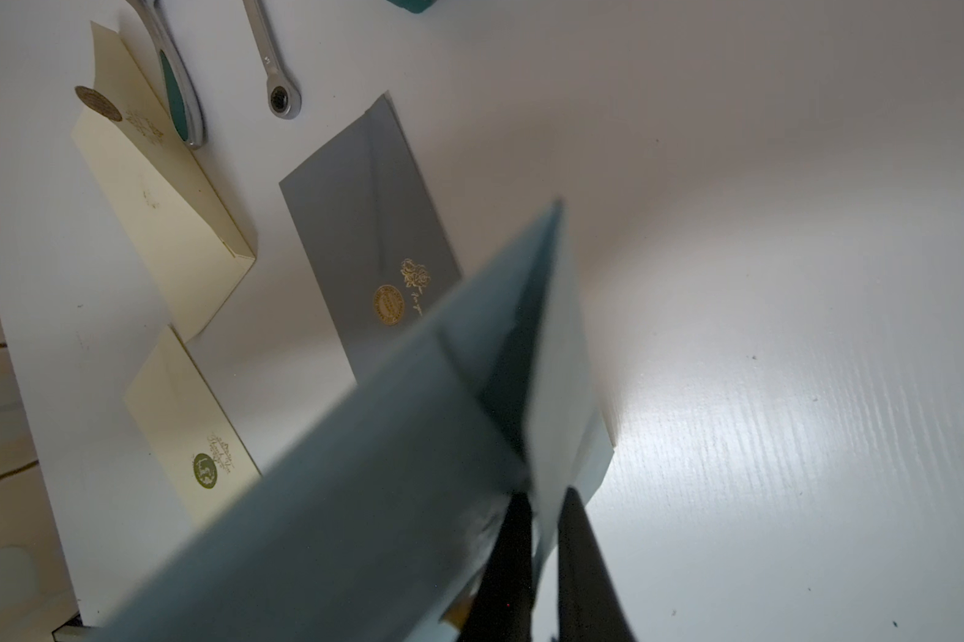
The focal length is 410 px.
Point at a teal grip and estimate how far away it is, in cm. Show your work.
Pixel: (169, 77)
Opposite edges: (167, 59), (183, 141)
Span in pixels = √((183 − 167)² + (141 − 59)²) = 84 px
Actual span ≈ 6.5 cm
Distance from the camera = focal length × actual span ÷ span in pixels = 410 × 6.5 ÷ 84 = 31.7 cm
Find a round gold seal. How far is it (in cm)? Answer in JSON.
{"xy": [389, 301], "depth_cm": 27.8}
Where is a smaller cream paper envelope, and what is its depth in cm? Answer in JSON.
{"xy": [172, 214], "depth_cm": 34.8}
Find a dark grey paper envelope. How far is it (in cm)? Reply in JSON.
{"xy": [356, 194], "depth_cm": 27.9}
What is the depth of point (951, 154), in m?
0.172
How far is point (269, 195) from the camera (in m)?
0.308
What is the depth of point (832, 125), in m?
0.185
